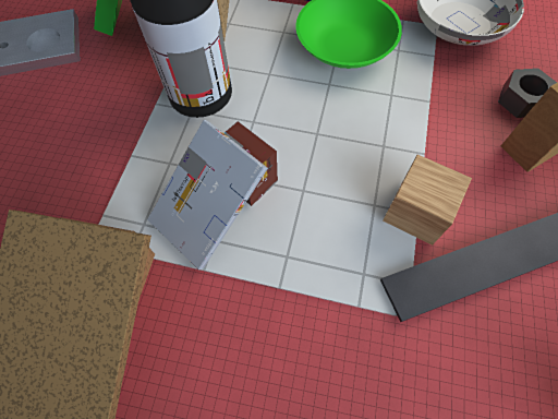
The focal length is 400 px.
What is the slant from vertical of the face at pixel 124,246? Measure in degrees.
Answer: 68
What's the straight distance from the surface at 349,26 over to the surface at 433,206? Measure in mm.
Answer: 229
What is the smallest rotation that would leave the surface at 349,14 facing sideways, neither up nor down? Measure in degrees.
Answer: 50
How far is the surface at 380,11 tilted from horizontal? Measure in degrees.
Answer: 56
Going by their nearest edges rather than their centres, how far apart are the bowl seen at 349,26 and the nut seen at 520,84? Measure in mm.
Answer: 104
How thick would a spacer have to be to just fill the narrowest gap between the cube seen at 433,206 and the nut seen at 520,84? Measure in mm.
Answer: 116
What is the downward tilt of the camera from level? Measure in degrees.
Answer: 64
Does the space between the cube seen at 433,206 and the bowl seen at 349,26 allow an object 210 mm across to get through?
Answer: no
